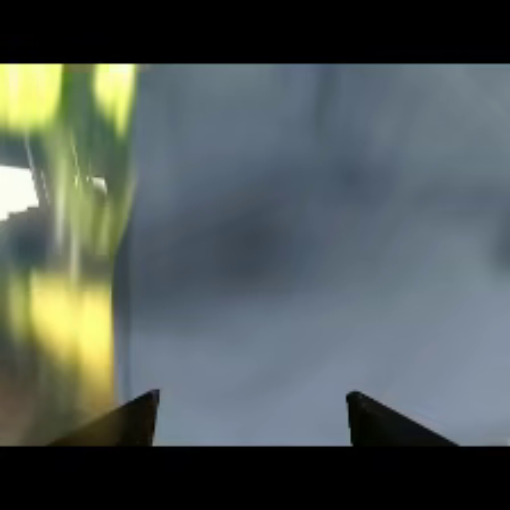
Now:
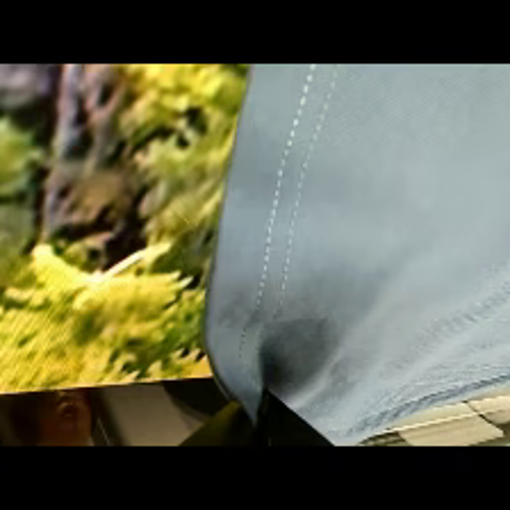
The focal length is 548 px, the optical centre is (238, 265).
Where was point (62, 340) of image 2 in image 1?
out of view
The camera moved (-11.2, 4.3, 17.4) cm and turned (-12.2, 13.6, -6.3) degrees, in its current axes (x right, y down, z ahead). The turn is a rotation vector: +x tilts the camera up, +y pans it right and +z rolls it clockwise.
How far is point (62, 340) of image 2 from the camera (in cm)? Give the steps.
Same point in image 1: out of view, so can't triangulate
Estimated depth ≈ 12.7 cm
